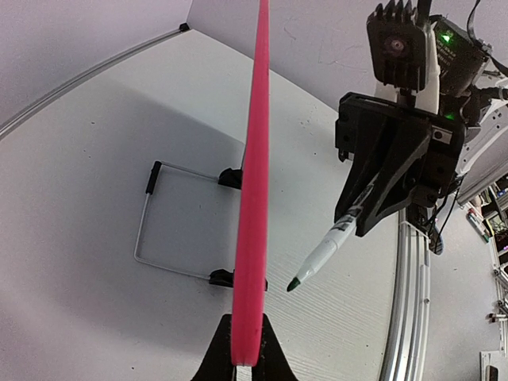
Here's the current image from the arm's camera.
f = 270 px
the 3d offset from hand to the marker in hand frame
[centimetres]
Shift 5.6 cm to the right, 0.2 cm up and 6.1 cm forward.
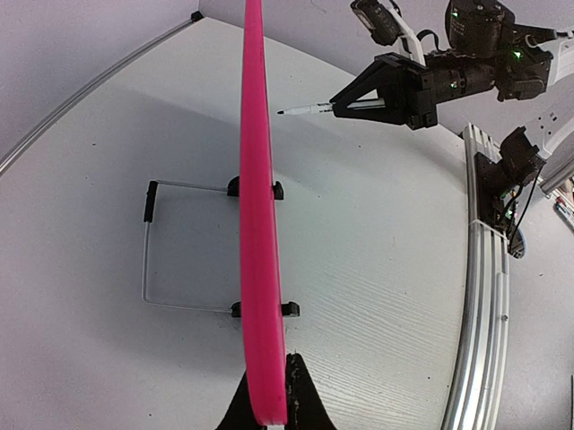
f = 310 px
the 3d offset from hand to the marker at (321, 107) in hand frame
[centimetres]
Shift 4.4 cm to the right, 5.1 cm up and 26.8 cm forward.
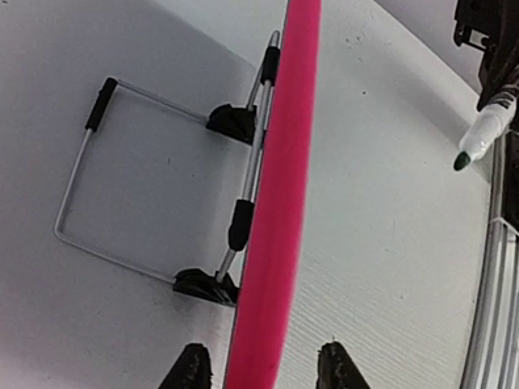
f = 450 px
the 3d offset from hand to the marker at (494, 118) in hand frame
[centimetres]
Shift 7.5 cm to the right, 3.2 cm up and 6.4 cm forward.
